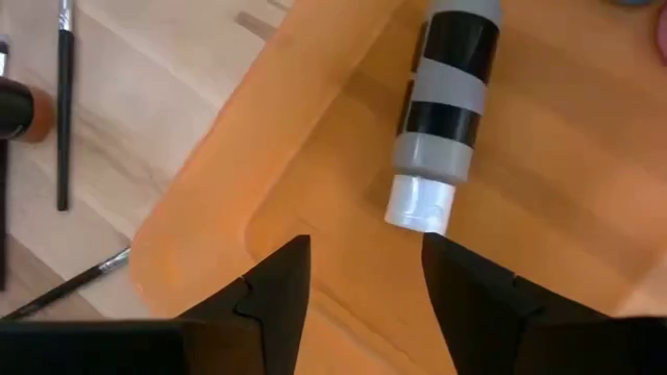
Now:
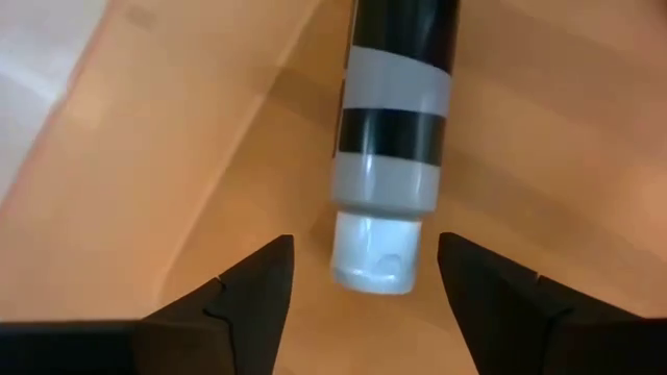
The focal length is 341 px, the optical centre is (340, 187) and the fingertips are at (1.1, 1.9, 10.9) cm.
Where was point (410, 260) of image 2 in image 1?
[446, 212]
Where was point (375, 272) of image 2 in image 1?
[422, 216]
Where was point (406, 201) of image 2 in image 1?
[447, 169]
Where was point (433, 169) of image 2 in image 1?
[468, 149]
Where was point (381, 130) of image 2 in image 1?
[432, 118]
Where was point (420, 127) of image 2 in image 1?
[462, 118]
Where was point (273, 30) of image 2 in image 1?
[352, 41]
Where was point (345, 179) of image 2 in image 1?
[404, 150]
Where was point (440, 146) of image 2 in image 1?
[474, 134]
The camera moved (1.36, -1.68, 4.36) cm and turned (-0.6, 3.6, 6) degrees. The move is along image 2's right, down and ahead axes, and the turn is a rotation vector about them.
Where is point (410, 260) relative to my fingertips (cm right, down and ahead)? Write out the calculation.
Match in image 1: (446, 212)
Lens distortion: small
Without the rotation = (446, 212) rotated by (0.6, -3.6, -6) degrees = (425, 198)
Shift in y = 198 - 260 = -62 px
Pixels from centre = 198 - 187 = 11 px
Depth = (focal length × move down - pixels from centre × move ahead) / shift = (341 × (-1.68) - 11 × 4.36) / (-62) = (-572.88 - 47.96) / (-62) = -620.84 / (-62) = 10.0 cm
Right of the camera = (x - centre x) × depth / focal length = (410 - 340) × 10.0 / 341 = 2.1 cm
Down from the camera = (y - centre y) × depth / focal length = (260 - 187) × 10.0 / 341 = 2.1 cm
From the fingertips = (right, down, depth) - fingertips = (2.1, 2.1, 10.0) - (1.1, 1.9, 10.9) = (1.0, 0.2, -0.9) cm
Between the fingers? yes
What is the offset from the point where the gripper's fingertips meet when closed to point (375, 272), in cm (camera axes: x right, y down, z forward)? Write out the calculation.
Match in image 1: (422, 216)
Lens distortion: small
Without the rotation = (422, 216) rotated by (0.6, -3.6, -6) degrees = (402, 205)
Shift in y = 205 - 272 = -67 px
Pixels from centre = 205 - 187 = 18 px
Depth = (focal length × move down - pixels from centre × move ahead) / shift = (341 × (-1.68) - 18 × 4.36) / (-67) = (-572.88 - 78.48) / (-67) = -651.36 / (-67) = 9.7 cm
Right of the camera = (x - centre x) × depth / focal length = (375 - 340) × 9.7 / 341 = 1.0 cm
Down from the camera = (y - centre y) × depth / focal length = (272 - 187) × 9.7 / 341 = 2.4 cm
From the fingertips = (right, down, depth) - fingertips = (1.0, 2.4, 9.7) - (1.1, 1.9, 10.9) = (-0.1, 0.5, -1.2) cm
Between the fingers? yes
